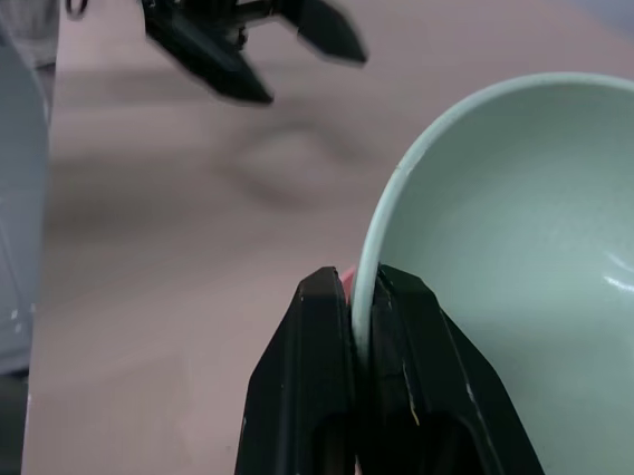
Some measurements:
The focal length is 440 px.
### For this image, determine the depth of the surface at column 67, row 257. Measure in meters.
0.27

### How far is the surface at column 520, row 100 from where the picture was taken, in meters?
0.10

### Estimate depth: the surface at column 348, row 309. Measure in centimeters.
8

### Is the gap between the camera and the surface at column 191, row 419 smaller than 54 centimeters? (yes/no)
Yes

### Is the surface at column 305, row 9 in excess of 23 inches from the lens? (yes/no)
No

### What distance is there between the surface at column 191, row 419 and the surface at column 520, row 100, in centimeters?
20

